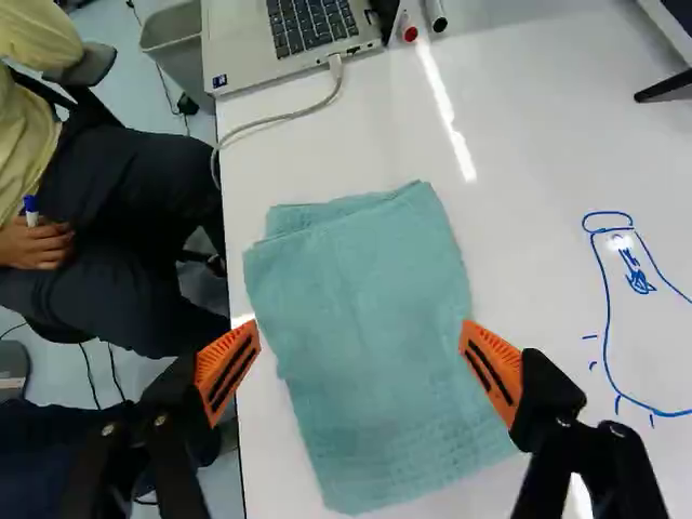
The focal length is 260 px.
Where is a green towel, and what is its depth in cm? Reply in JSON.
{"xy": [372, 335], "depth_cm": 20.9}
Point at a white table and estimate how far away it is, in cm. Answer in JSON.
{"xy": [529, 118], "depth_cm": 26.1}
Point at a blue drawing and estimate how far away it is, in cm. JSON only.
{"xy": [608, 323], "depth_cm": 20.4}
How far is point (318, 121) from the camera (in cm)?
29.1
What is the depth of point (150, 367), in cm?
104.0
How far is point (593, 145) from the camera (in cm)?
24.5
